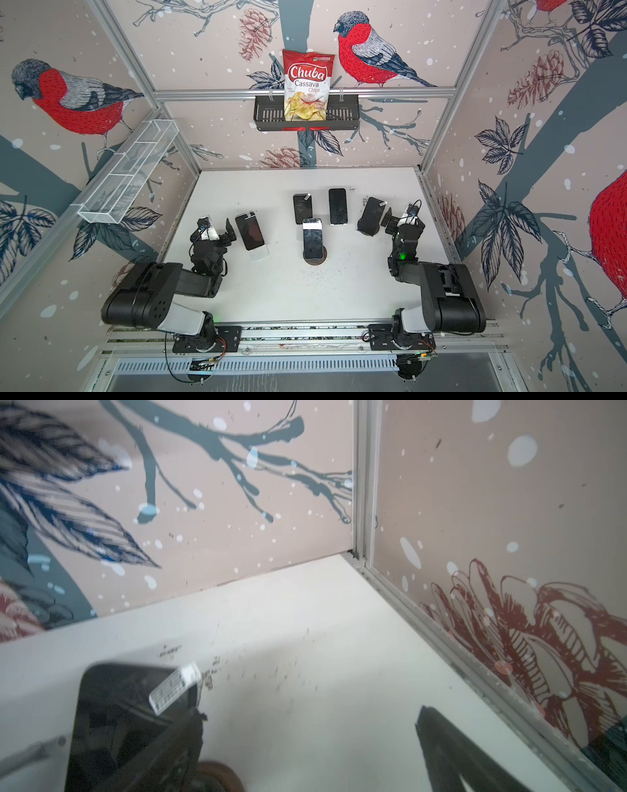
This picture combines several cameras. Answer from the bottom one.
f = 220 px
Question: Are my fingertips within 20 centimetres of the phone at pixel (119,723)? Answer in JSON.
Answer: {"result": true}

